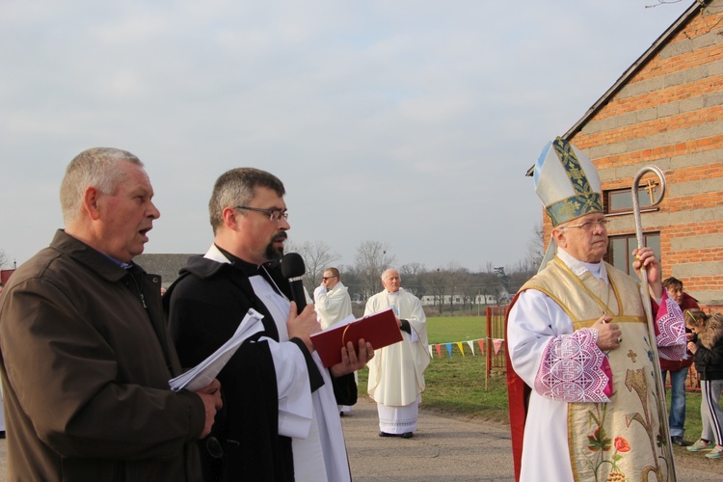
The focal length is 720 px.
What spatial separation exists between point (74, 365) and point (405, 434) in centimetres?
786

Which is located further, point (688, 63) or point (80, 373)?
point (688, 63)

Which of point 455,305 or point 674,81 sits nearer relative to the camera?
point 674,81

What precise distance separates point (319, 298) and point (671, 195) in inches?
265

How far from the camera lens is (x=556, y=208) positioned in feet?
14.3

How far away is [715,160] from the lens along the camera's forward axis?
41.9 feet

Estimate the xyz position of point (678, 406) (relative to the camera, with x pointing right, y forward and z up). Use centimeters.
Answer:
(368, 841, -192)

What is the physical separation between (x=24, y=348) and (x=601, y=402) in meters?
2.89

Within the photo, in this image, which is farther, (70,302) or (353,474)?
(353,474)

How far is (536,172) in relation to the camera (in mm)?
4711

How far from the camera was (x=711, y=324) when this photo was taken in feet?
27.1

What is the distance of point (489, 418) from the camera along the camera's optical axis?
414 inches

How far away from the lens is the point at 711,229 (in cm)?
1277

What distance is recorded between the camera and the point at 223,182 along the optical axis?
3.34 metres

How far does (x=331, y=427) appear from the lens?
10.5 ft

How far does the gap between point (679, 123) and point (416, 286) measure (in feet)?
154

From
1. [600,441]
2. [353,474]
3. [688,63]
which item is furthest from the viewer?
[688,63]

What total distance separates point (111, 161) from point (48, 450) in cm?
97

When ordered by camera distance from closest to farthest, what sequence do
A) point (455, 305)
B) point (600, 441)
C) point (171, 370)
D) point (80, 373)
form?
point (80, 373) → point (171, 370) → point (600, 441) → point (455, 305)

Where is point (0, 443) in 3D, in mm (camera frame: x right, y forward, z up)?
(-4902, 9820, -2755)

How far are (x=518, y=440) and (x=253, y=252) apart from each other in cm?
198

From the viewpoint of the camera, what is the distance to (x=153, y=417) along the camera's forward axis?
2164 millimetres

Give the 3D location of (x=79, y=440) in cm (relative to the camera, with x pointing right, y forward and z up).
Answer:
(-80, 205, -56)
